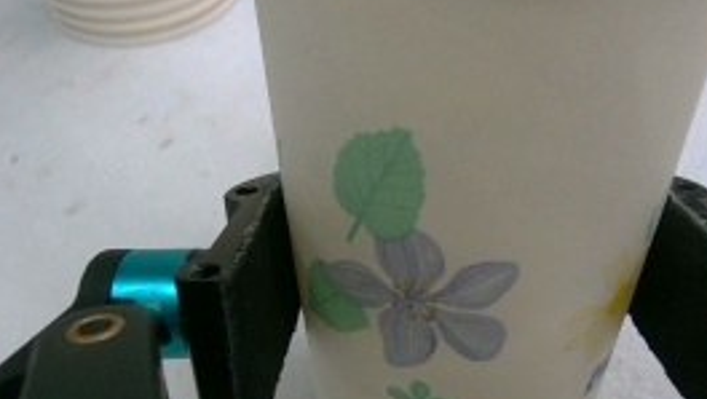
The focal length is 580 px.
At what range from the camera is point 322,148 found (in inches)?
2.83

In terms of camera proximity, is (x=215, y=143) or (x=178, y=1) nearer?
(x=215, y=143)

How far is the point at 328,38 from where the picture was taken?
6.4cm

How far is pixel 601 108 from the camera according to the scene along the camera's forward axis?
6.0 cm

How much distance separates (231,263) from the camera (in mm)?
75

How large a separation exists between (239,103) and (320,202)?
5.04 inches

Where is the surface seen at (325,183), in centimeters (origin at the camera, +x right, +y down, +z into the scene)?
(-0.3, -0.2, 7.4)

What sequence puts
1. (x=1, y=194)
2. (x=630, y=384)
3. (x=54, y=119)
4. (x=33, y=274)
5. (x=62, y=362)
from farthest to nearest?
(x=54, y=119), (x=1, y=194), (x=33, y=274), (x=630, y=384), (x=62, y=362)

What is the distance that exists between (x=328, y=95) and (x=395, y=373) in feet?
0.133

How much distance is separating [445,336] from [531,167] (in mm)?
27

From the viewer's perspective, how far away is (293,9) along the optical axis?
0.066m

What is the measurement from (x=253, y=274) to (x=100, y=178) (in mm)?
116

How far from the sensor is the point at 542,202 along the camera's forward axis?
0.213 ft

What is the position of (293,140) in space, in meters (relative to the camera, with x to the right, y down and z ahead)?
(-0.008, -0.007, 0.077)

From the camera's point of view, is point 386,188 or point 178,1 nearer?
point 386,188

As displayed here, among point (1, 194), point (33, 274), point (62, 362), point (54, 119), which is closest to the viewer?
point (62, 362)

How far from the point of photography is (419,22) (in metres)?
0.058

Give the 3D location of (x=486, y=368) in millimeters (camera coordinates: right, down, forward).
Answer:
(18, 23, 78)

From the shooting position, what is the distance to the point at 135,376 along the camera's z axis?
6.2cm

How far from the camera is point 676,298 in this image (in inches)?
3.19

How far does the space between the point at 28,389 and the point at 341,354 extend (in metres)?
0.041
